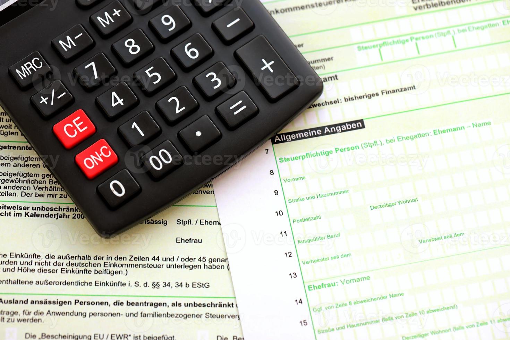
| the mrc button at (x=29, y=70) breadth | 0.014 metres |
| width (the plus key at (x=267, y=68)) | 0.014 metres |
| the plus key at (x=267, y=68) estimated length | 0.026 metres |
